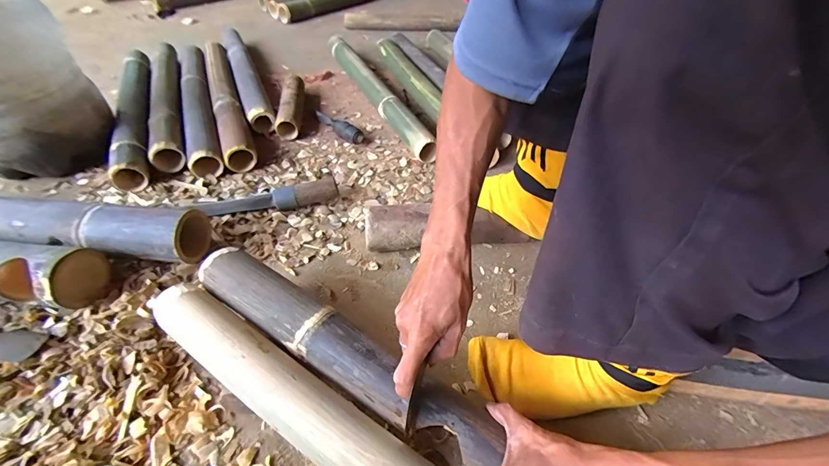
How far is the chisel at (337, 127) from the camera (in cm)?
83.0
